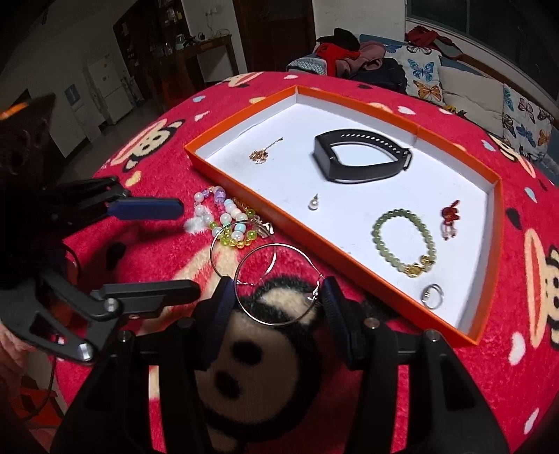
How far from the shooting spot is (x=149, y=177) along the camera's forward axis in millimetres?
236

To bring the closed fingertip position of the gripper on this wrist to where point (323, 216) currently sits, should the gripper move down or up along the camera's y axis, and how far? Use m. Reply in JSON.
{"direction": "up", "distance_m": 0.046}

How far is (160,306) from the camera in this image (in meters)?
0.090

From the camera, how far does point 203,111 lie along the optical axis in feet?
1.086

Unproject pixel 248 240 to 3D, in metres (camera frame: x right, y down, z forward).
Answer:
(-0.024, 0.009, 0.158)

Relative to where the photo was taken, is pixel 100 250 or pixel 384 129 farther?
pixel 384 129

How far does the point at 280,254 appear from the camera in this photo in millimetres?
154

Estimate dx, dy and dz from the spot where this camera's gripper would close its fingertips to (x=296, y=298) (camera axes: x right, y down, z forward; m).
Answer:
(0.009, 0.009, 0.004)

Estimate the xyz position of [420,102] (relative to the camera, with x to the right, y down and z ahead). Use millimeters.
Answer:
(264, -238, 288)

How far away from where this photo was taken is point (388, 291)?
0.104 m

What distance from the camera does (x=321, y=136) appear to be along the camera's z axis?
187 mm

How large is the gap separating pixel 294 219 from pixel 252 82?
1.404 ft

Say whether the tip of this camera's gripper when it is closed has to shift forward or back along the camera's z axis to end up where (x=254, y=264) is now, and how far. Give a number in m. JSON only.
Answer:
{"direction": "forward", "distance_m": 0.022}

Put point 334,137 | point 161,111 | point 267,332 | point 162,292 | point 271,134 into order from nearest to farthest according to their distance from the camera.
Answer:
point 162,292 → point 267,332 → point 334,137 → point 271,134 → point 161,111

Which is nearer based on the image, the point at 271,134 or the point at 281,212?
the point at 281,212

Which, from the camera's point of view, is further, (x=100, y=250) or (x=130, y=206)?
(x=100, y=250)

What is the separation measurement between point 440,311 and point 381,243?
0.069m

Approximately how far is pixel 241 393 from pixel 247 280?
78 millimetres

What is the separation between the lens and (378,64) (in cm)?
98.0

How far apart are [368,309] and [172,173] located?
0.247 metres

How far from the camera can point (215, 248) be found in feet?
0.533

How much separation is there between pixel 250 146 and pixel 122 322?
0.213 m

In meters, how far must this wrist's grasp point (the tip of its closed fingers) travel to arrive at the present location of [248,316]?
0.030

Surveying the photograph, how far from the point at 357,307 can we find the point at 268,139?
20.6cm

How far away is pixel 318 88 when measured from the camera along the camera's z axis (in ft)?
1.090

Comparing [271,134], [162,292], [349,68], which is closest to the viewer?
[162,292]

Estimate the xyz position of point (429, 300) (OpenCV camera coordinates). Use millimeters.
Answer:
(103, 51, 116)
